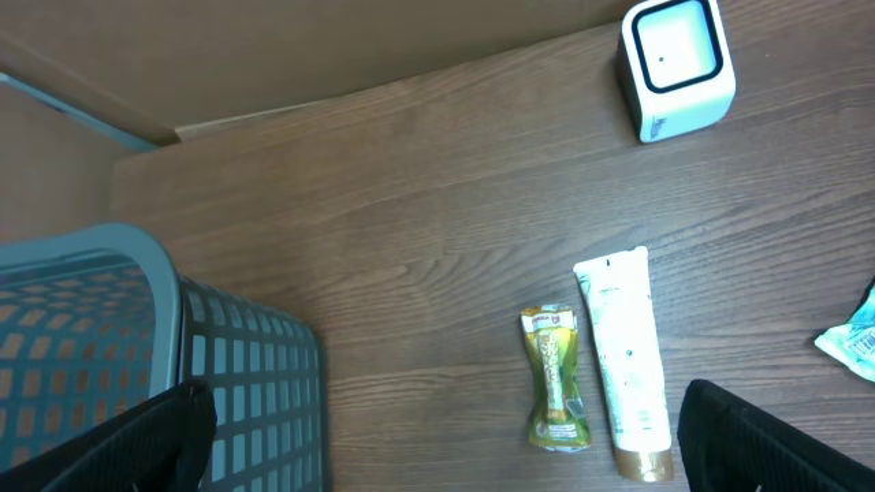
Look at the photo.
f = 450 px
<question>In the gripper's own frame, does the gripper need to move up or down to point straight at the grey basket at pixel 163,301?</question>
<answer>Down</answer>
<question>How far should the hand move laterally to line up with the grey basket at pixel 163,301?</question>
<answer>Left by 16.8 centimetres</answer>
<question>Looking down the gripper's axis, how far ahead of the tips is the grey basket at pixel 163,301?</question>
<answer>15.6 centimetres</answer>
